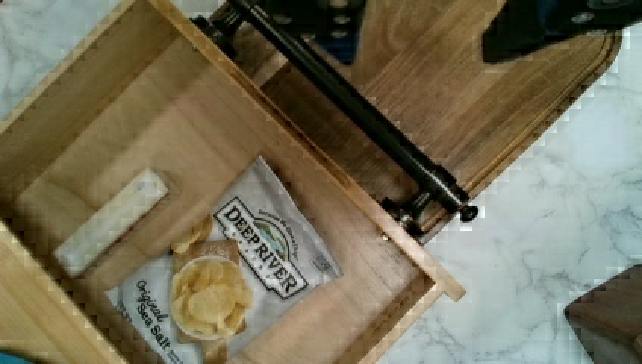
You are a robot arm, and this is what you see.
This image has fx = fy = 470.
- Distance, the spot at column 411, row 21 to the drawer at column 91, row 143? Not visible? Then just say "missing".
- Around 33.7 centimetres, point to point.
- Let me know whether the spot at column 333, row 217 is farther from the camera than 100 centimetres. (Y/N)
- N
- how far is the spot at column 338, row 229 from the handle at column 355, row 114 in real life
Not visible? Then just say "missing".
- Just about 11.3 centimetres.
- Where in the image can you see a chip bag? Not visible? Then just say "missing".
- column 227, row 279
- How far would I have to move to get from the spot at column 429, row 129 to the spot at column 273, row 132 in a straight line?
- Roughly 15.1 centimetres in a straight line.
